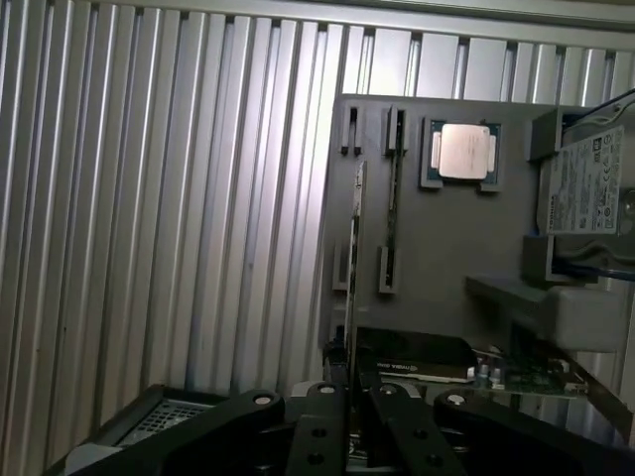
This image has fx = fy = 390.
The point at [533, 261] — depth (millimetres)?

293 mm, roughly.

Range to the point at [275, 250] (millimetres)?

It's roughly 329 mm from the lens.

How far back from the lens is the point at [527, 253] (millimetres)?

About 302 mm.

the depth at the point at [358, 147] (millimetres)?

Maybe 298 mm.

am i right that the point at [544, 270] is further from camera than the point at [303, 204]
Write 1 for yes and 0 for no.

0

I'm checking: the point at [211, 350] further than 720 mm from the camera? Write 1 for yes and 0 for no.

0

